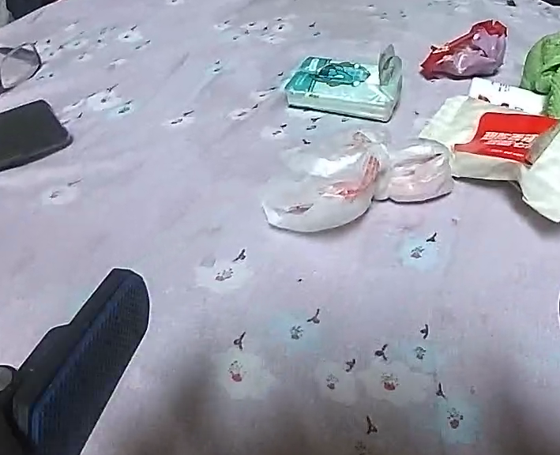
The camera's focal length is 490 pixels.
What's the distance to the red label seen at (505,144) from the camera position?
Its depth is about 24.6 cm.
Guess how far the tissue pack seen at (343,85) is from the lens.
Maybe 32.2 cm.
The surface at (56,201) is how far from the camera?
26.8 cm from the camera.
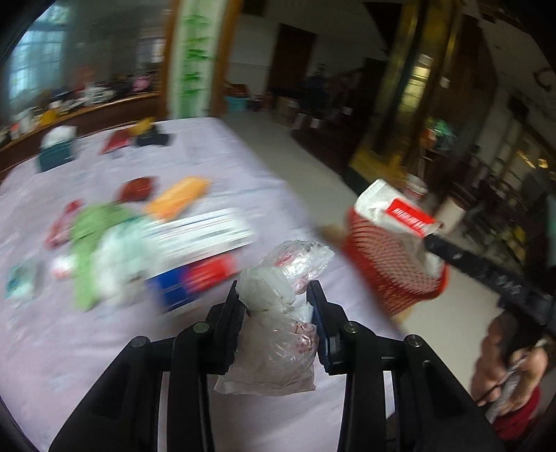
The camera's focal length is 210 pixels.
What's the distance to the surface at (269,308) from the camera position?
Its depth is about 9.8 cm.
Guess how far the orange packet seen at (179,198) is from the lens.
Maybe 28.0 cm.
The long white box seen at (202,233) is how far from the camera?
20.9 cm from the camera.
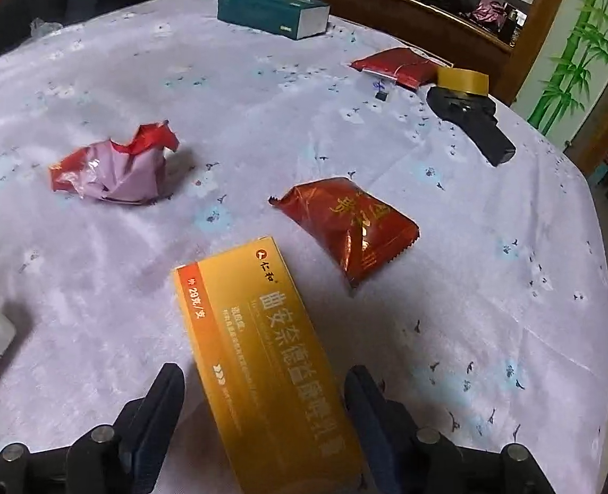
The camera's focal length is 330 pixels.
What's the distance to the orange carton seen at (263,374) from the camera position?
Its depth is about 11.2 cm.
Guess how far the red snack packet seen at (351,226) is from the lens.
Maybe 14.8 cm.
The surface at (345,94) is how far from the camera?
29.7 cm from the camera.
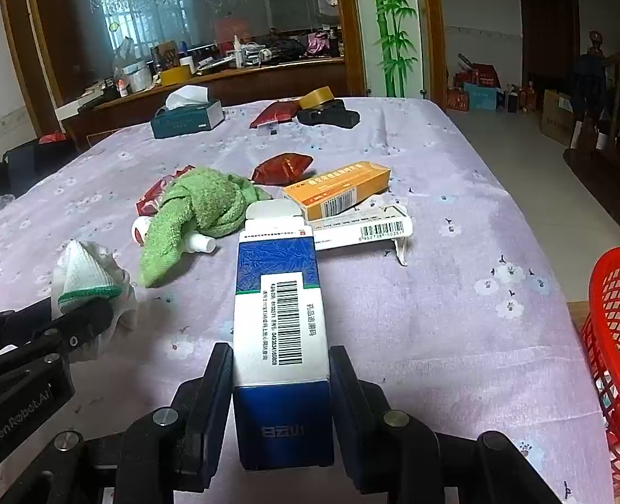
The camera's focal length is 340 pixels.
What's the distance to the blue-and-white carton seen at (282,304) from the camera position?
Its depth is about 12.7 cm.
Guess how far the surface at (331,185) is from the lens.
Maybe 32.1 cm.
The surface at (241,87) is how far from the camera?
93.0 cm from the camera.
